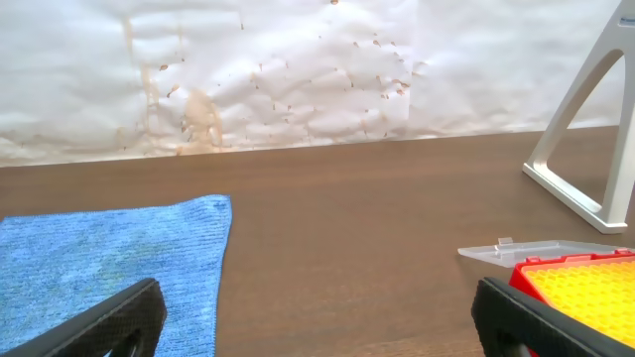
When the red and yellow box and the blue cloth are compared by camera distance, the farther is the blue cloth.
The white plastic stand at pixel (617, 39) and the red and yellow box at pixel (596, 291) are 293 millimeters apart.
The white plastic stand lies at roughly 354 millimeters from the camera.
